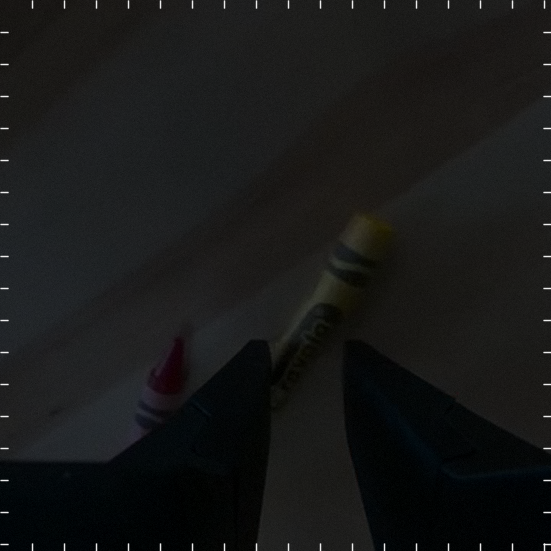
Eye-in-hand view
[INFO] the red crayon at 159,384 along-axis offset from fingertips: 0.2 inches
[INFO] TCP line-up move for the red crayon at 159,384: left 1.4 inches; down 0.3 inches
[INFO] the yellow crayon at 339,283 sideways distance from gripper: right 0.2 inches
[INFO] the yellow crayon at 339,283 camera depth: 4.1 inches
